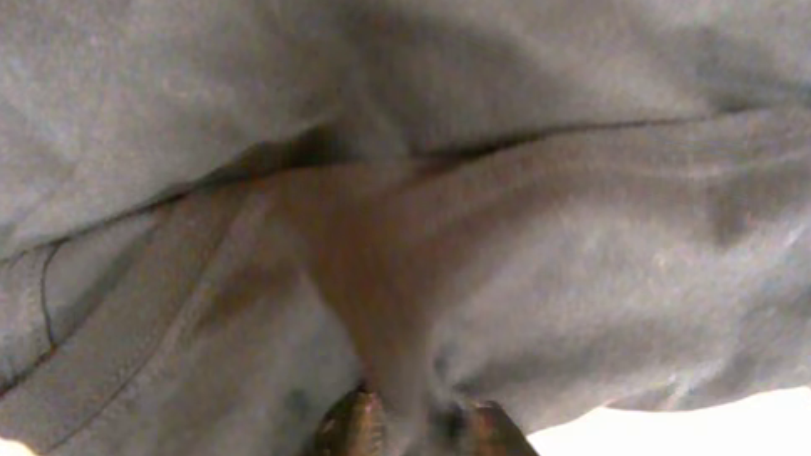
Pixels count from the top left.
the garment seen at (532, 168) fingertip range	7.4 cm
